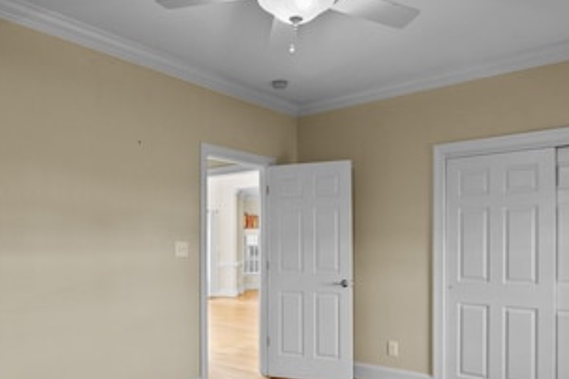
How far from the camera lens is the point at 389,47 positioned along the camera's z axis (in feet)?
13.1

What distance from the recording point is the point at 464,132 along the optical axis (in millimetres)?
4385

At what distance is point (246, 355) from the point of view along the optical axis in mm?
5832

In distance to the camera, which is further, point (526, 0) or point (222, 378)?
point (222, 378)

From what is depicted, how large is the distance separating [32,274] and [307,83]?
275cm

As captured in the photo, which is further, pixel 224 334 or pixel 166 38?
pixel 224 334

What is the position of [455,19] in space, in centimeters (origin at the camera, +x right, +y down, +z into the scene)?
(108, -105, 354)

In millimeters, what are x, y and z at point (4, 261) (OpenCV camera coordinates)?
(-1691, 447, 3100)

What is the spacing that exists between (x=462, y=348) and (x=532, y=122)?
6.03 ft

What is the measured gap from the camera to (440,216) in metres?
4.41

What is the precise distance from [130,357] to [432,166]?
2.88m

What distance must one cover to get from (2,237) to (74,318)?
2.29ft

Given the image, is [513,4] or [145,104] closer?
[513,4]

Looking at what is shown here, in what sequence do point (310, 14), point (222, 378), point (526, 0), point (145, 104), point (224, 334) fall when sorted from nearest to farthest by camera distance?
point (310, 14), point (526, 0), point (145, 104), point (222, 378), point (224, 334)

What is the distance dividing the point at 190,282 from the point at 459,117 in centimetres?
257

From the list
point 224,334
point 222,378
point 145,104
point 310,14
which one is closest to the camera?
point 310,14

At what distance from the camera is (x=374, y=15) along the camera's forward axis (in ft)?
9.07

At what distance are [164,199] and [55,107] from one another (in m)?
1.02

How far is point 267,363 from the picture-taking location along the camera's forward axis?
4930mm

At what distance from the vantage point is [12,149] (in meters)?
3.22

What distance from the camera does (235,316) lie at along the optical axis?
9.00 metres

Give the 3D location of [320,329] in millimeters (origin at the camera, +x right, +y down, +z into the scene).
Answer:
(325, 1307, 4734)

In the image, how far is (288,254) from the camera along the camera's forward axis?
196 inches
